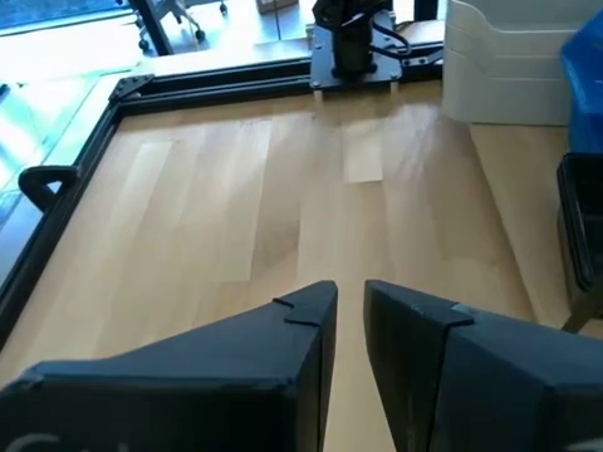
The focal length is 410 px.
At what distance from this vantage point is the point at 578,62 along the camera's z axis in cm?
36.1

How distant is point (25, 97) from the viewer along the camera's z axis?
3092 millimetres

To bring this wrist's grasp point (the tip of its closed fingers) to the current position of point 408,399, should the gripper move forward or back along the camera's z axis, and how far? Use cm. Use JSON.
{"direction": "back", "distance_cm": 3.8}

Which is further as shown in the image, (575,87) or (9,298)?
(9,298)

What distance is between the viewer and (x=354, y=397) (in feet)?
1.07

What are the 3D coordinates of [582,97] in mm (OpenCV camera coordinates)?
(245, -112, 345)

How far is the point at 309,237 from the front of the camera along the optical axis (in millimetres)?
450

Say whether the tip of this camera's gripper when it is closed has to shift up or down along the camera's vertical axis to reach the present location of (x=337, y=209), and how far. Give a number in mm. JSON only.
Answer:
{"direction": "up", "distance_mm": 40}

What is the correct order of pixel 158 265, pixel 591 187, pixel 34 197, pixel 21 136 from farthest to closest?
1. pixel 21 136
2. pixel 34 197
3. pixel 158 265
4. pixel 591 187

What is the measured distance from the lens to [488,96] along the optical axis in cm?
42.3

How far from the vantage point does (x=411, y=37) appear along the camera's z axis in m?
0.69

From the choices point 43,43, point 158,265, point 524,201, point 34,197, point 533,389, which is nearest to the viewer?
point 533,389

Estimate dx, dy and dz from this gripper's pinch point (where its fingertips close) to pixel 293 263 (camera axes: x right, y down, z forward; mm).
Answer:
(-22, 19, 321)

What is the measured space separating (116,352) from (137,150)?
0.34 metres

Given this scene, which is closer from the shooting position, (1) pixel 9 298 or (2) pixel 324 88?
(1) pixel 9 298

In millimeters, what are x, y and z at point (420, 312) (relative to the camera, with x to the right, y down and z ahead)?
(21, 15, 72)

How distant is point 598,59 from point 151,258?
48.9 cm

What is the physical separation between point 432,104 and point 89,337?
20.54 inches

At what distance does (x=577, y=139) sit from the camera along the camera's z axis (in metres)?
0.37

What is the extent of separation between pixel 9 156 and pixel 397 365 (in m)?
3.11

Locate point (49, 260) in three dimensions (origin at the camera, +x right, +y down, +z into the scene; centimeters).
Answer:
(-30.2, 4.2, 49.4)

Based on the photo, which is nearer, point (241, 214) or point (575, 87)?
point (575, 87)

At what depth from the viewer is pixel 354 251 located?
1.399 ft

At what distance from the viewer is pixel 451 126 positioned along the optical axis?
543 mm

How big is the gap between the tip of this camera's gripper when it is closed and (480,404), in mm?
60

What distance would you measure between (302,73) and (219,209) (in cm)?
31.1

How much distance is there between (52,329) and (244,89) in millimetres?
442
